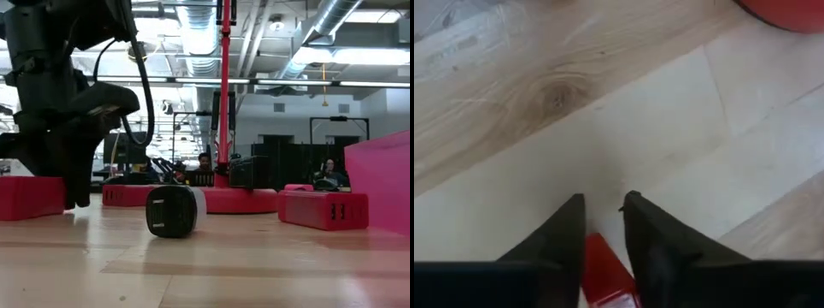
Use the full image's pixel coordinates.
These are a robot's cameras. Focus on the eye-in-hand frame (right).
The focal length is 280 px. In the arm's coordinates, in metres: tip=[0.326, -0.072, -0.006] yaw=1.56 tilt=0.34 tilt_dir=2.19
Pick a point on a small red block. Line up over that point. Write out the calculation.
Small red block: pixel (606, 276)
Spot straight below the gripper: (599, 199)
Offset right in the picture: about -0.006 m (as if seen from straight overhead; perspective puts the point's pixel right of the landing spot)
Offset up in the picture: about -0.019 m
Picture right, in the arm's axes = (cos(yaw), sin(yaw)) = (cos(1.56), sin(1.56)) = (0.011, 1.000)
Picture up, in the arm's axes = (-sin(yaw), cos(yaw)) = (-1.000, 0.011)
Move = offset right * picture right + offset up * picture up = -0.006 * (0.011, 1.000) + (-0.019) * (-1.000, 0.011) = (0.019, -0.006) m
Goal = tip + move = (0.326, -0.072) + (0.019, -0.006) = (0.345, -0.078) m
Length of the move = sqrt(0.019^2 + (-0.006)^2) = 0.01992 m
Lined up already (within 0.02 m)? 0.01992 < 0.02, so yes
